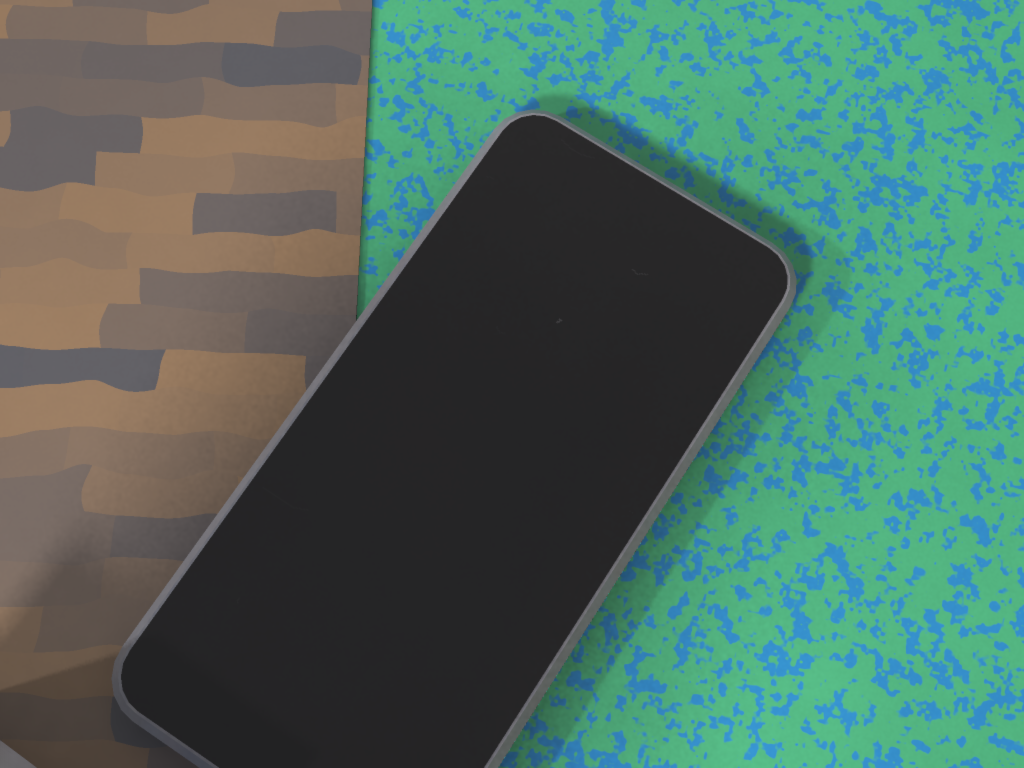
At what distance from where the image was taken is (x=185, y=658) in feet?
0.898

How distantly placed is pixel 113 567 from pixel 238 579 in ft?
0.087

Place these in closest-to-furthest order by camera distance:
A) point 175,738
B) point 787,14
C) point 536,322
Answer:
point 175,738 < point 536,322 < point 787,14

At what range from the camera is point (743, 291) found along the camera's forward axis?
295mm

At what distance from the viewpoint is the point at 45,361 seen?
0.976ft

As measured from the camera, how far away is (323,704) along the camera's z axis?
0.892 feet

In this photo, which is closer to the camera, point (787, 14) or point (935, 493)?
point (935, 493)

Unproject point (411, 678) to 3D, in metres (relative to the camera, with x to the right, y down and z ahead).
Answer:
(-0.018, 0.053, 0.273)

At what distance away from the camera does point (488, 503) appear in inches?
11.11

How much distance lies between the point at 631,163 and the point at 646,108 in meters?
0.019

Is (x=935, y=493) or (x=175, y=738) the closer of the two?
(x=175, y=738)

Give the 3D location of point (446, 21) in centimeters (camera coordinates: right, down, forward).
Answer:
(-1.4, -7.6, 32.0)

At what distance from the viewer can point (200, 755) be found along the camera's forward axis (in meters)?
0.269

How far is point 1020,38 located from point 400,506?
164mm

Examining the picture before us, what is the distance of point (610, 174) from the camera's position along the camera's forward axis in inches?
11.85

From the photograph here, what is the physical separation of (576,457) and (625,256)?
0.041 m

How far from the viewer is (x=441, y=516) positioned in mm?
282

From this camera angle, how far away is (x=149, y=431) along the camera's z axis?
0.964 feet

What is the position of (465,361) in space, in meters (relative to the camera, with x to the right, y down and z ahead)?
(-0.009, -0.004, 0.290)

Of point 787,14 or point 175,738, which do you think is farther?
point 787,14

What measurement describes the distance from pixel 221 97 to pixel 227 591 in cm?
10.4

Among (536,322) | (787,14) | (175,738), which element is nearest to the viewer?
(175,738)

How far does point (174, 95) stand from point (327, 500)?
9.4 centimetres
